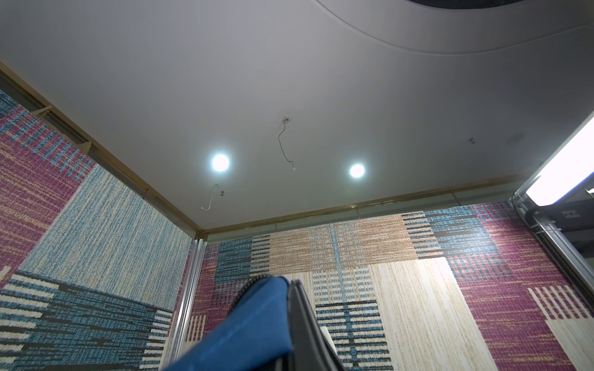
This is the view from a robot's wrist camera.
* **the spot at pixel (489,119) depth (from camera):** 6 feet
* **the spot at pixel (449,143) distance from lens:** 6 feet
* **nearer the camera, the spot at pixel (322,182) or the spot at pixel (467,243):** the spot at pixel (467,243)
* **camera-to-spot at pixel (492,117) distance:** 6 feet
